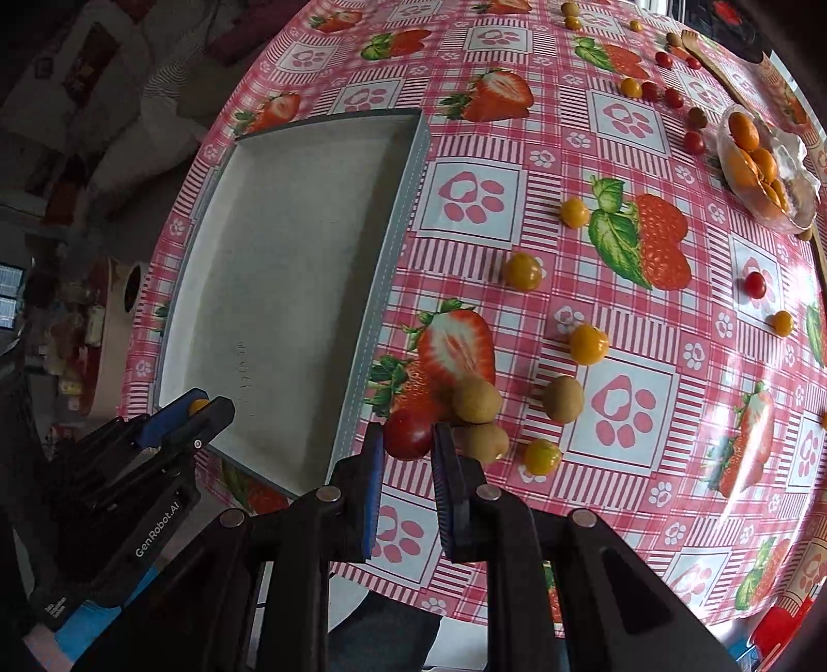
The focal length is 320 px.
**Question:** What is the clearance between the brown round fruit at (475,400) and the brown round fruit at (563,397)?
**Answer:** 2.3 centimeters

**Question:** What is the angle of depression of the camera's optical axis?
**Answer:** 72°

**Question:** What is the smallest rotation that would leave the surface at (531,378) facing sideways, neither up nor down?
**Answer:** 90°

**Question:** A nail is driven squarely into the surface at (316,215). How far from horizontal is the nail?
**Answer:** 89°

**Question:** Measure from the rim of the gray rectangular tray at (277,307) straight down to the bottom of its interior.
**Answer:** 2.9 centimeters

